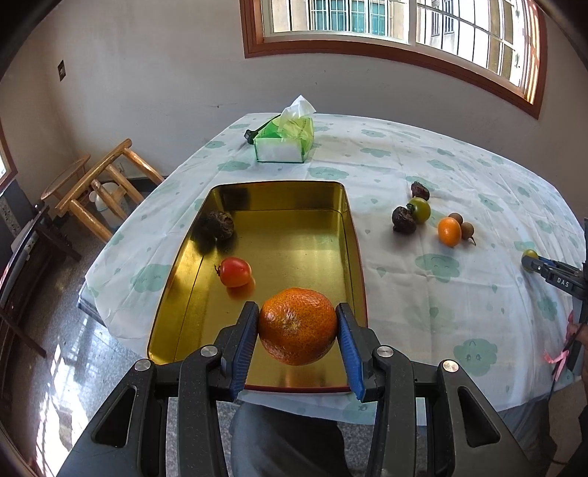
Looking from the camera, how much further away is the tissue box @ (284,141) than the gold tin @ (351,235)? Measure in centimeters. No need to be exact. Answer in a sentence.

Relative to the camera, the tissue box @ (284,141) is deeper than the gold tin @ (351,235) by 16 centimetres.

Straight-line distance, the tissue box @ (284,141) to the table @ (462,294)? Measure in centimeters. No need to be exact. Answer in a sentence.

Between the tissue box @ (284,141) and the table @ (462,294), the distance is 37 centimetres.

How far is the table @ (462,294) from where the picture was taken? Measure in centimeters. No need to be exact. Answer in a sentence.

The table @ (462,294) has a depth from the camera of 21 centimetres.

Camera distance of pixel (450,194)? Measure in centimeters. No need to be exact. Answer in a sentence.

Looking through the camera, pixel (450,194) is about 34 centimetres away.

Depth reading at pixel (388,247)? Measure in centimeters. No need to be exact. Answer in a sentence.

The camera sees pixel (388,247) at a depth of 27 centimetres.

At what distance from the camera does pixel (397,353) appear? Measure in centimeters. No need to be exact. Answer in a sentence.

The depth at pixel (397,353) is 7 centimetres.

